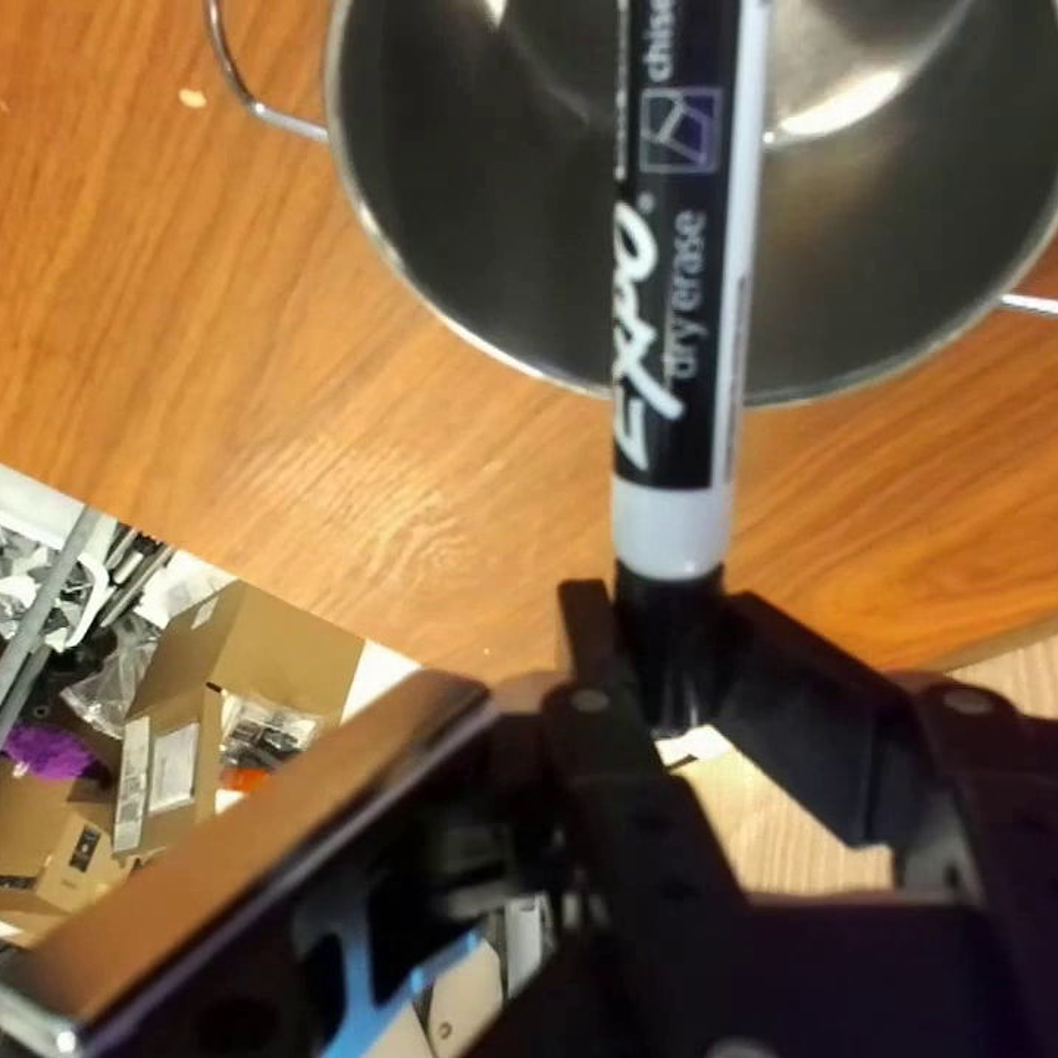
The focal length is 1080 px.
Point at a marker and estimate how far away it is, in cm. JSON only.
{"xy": [681, 296], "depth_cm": 12.8}
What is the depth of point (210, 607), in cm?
189.1
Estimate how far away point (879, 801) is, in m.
0.130
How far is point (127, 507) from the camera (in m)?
0.393
